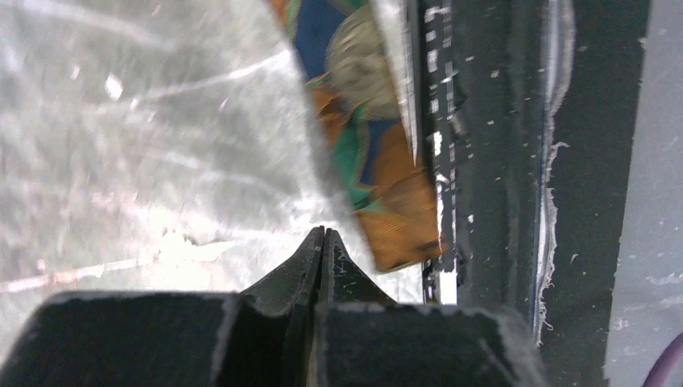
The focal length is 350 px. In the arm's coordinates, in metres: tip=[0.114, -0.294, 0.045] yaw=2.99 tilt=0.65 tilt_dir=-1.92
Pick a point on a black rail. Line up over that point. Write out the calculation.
Black rail: pixel (499, 161)
Spot straight below the gripper: (319, 211)
Offset right in the image ~ 0.098 m
Offset up in the image ~ 0.026 m
Image right, in the arm's axes = (cos(yaw), sin(yaw)) = (cos(2.99), sin(2.99)) = (-0.989, 0.151)
Image up, in the arm's axes = (-sin(yaw), cos(yaw)) = (-0.151, -0.989)
Move = offset right * image right + offset up * image up = 0.098 * (-0.989, 0.151) + 0.026 * (-0.151, -0.989) = (-0.101, -0.011) m
New position = tip + move = (0.114, -0.294) + (-0.101, -0.011) = (0.013, -0.305) m
Length of the move = sqrt((-0.101)**2 + (-0.011)**2) = 0.102 m
Lined up before moving (within 0.02 m)? 0.102 >= 0.02, so no
